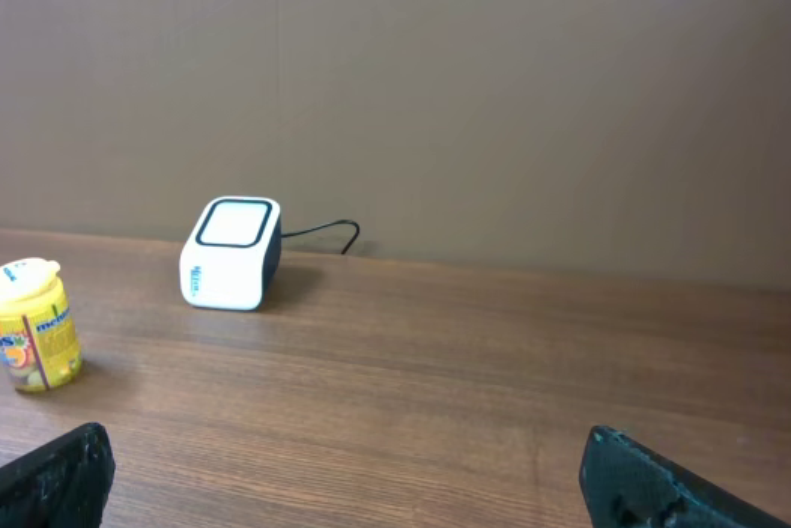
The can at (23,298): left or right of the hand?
Left
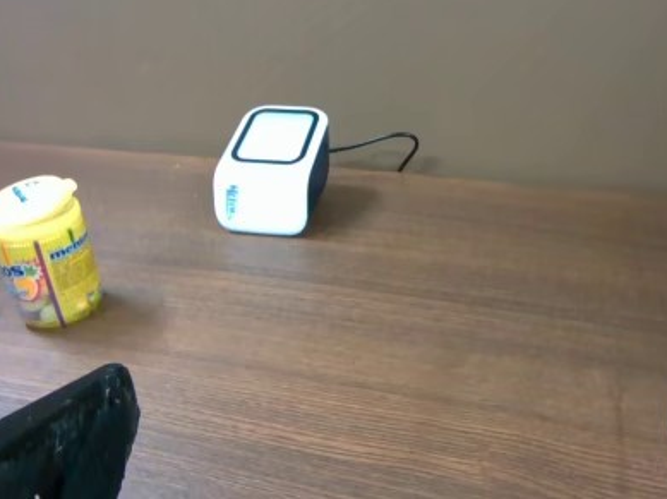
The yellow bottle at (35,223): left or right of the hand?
Left
